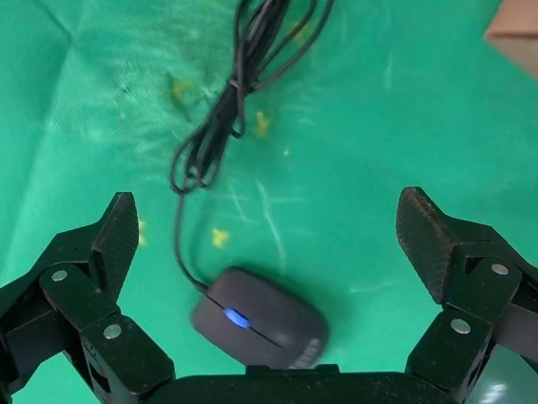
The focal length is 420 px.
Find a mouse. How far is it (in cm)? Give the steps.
Position in the image: (260, 316)
Endpoints: (239, 361), (279, 286)
Span in pixels = sqrt((279 - 239)**2 + (361 - 286)**2) = 85 px
Actual span ~ 6.4 cm
Distance = focal length * actual span / span in pixels = 420 * 6.4 / 85 = 31.6 cm
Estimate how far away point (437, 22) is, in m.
0.267
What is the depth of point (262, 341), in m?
0.298
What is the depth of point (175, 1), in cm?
21.7
